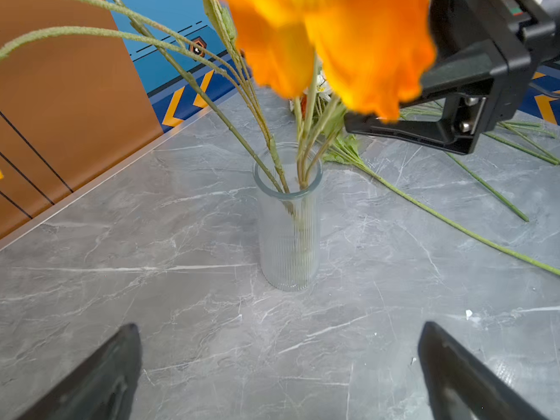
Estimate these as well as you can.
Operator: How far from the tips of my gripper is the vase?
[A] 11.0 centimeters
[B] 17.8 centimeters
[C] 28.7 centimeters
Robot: B
